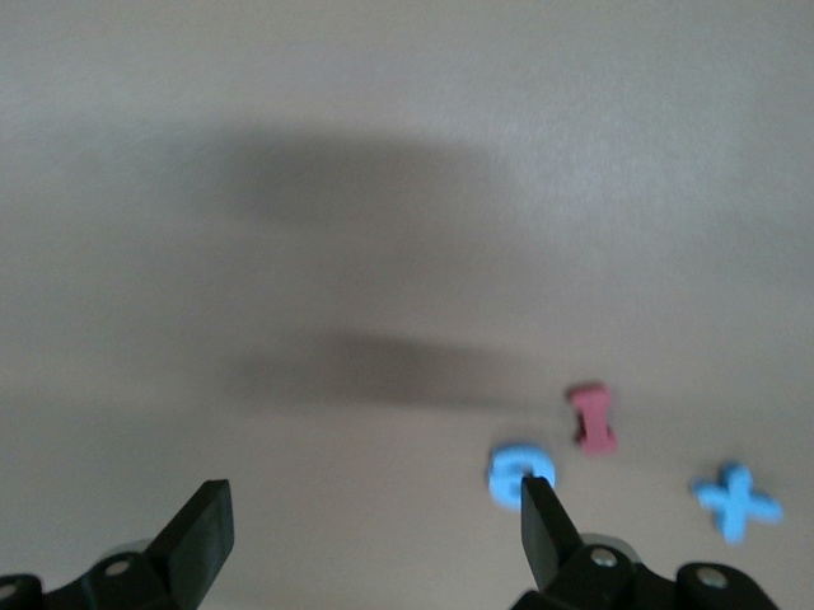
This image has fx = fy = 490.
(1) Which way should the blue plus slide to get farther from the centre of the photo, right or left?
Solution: Right.
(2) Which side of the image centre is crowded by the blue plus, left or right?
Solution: Right.
